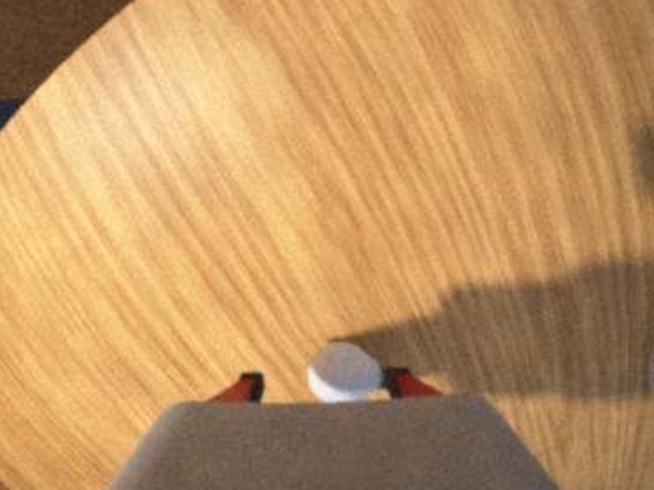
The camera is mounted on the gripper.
The picture puts the bulb at 345,373 at a depth of 17cm.
Relative to the camera, point 112,2 sits at a depth of 54cm.
Point 146,395 has a depth from the camera of 22cm.
Along the camera's viewing axis, point 301,55 is 15cm out.
From the viewpoint of this photo, point 610,364 is 20cm away.
Comparing how far point 548,371 and point 356,165 are from the camera, the farther is point 548,371.
